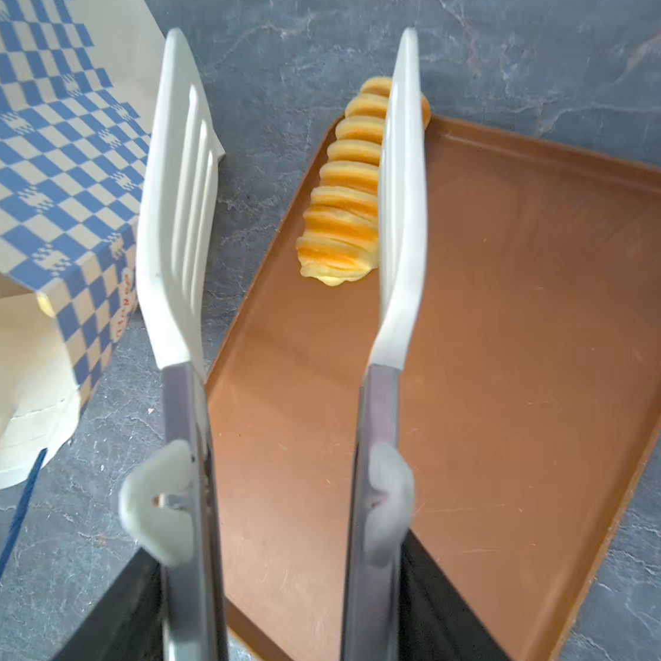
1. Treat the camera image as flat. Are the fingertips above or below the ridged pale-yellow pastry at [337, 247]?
Below.
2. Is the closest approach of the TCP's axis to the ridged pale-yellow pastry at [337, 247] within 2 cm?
nope
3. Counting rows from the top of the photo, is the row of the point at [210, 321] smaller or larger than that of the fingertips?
Smaller.
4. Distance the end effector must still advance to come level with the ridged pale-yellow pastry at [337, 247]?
21.0 cm forward.
